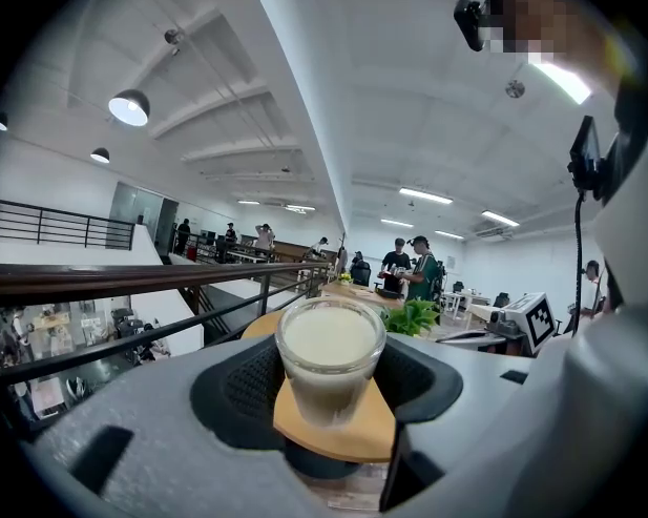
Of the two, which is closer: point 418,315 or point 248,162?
point 418,315

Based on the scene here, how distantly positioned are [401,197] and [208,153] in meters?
6.429

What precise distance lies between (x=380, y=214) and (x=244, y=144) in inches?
213.68

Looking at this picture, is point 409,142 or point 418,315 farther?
point 409,142

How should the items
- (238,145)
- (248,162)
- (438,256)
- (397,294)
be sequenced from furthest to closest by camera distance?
(438,256) > (248,162) > (238,145) > (397,294)

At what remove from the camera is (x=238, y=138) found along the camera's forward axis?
10.949 ft

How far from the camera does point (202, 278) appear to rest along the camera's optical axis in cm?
55.1

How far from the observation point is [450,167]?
8.922 ft

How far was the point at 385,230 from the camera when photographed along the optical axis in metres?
6.344

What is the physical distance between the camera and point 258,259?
173.56 inches

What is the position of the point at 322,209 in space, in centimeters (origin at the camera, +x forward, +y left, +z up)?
(640.8, 4.9, 205.0)

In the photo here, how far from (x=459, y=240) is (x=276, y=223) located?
8136mm

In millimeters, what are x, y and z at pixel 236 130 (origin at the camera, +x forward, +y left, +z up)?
(3047, 2211, 3200)

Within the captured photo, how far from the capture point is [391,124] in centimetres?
222.8

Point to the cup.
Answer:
(331,335)

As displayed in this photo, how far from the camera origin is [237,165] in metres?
4.617

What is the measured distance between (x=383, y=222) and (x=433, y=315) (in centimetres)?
633.9

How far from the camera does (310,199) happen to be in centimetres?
634.3
